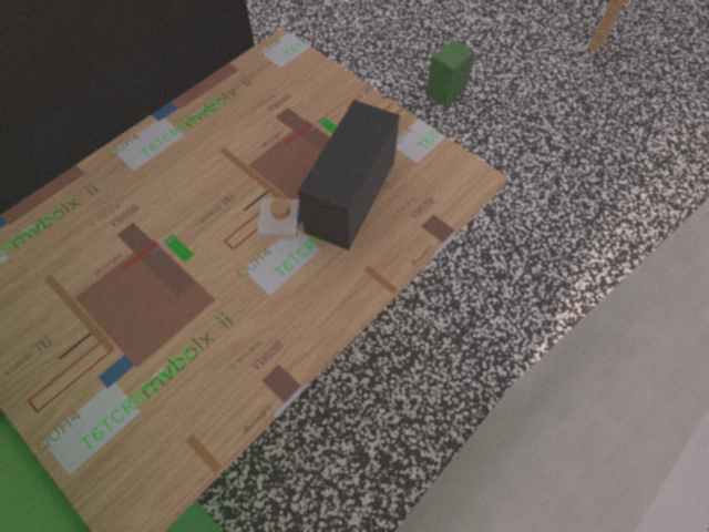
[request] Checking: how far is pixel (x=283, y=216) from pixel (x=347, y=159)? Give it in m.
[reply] 0.156 metres
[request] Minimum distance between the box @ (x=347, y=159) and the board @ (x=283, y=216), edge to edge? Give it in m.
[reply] 0.013 metres
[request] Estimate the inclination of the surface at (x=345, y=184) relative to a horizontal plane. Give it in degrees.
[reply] 0 deg
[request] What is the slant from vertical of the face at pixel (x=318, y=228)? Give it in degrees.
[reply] 0 deg
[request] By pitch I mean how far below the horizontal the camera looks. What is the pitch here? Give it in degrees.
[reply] 62 deg
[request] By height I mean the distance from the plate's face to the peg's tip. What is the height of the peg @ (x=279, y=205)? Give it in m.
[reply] 0.019 metres
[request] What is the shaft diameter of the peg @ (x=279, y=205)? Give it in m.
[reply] 0.033 metres
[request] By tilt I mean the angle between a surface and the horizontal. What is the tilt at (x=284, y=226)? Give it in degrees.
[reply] 0 deg
